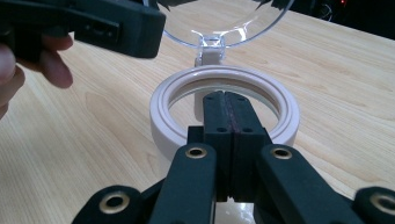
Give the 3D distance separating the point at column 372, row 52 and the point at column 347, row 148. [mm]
approx 235 mm
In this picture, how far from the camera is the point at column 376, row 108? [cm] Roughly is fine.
Around 28 cm.
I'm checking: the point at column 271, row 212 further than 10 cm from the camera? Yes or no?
no
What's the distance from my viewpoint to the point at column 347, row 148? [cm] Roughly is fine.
I'd say 23 cm.
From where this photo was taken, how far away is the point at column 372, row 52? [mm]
381 mm.
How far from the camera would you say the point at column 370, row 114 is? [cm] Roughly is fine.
The depth is 27 cm.
